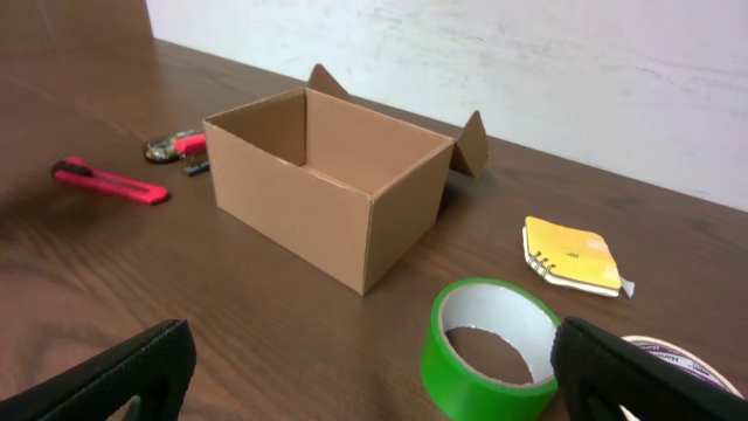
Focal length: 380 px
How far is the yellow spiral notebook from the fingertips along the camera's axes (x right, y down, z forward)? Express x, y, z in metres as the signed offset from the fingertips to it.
[0.185, 0.007, 0.259]

